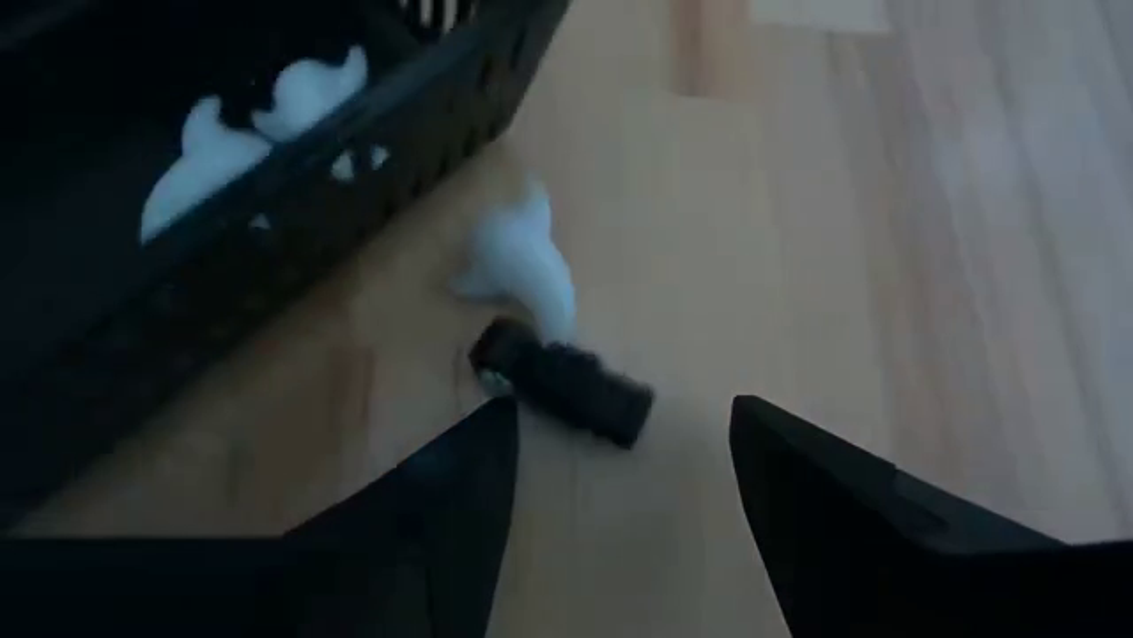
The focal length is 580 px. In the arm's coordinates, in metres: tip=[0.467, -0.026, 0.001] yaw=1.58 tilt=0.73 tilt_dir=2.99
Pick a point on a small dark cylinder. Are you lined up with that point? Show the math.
Small dark cylinder: at (563, 380)
Going straight down, the gripper lands at: (620, 423)
Offset right in the picture ≈ -0.011 m
Offset up in the picture ≈ 0.008 m
Picture right, in the arm's axes = (cos(yaw), sin(yaw)) = (cos(1.58), sin(1.58)) = (-0.009, 1.000)
Picture up, in the arm's axes = (-sin(yaw), cos(yaw)) = (-1.000, -0.009)
Move = offset right × picture right + offset up × picture up = -0.011 × (-0.009, 1.000) + 0.008 × (-1.000, -0.009) = (-0.008, -0.011) m
Goal = tip + move = (0.467, -0.026) + (-0.008, -0.011) = (0.459, -0.037) m
Distance to move = √((-0.008)² + (-0.011)²) = 0.014 m
Lined up (within 0.02 m)? 0.014 < 0.02, so yes
